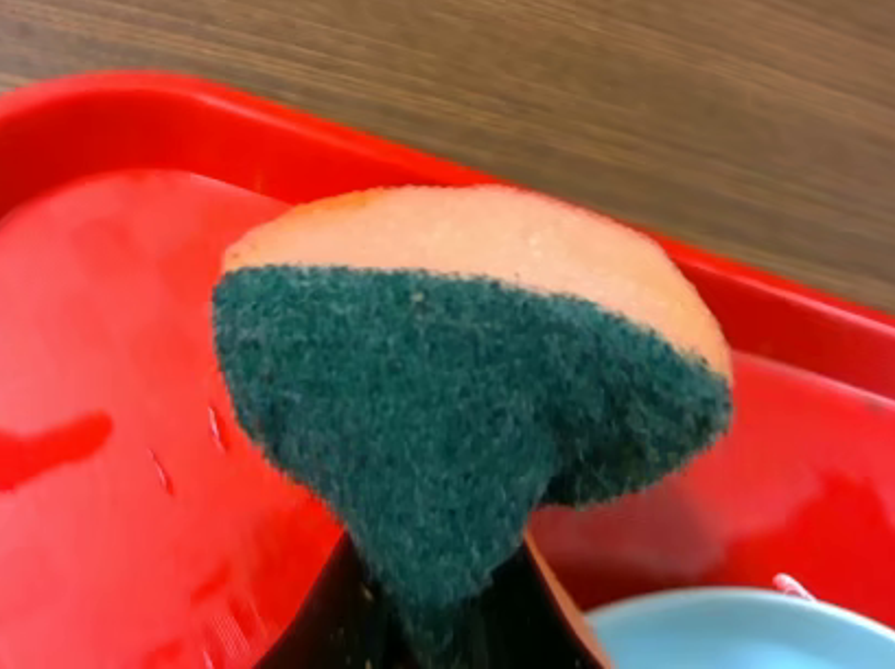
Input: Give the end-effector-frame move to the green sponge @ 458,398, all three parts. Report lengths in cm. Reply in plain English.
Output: The hand-frame displacement from the fingertips to the green sponge @ 458,398 is 0.3 centimetres to the right, 3.2 centimetres up and 1.4 centimetres back.
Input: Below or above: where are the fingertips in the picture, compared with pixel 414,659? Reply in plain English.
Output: In the picture, the fingertips are above pixel 414,659.
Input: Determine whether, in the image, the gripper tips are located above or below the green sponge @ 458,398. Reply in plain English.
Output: The gripper tips appear below the green sponge @ 458,398 in the image.
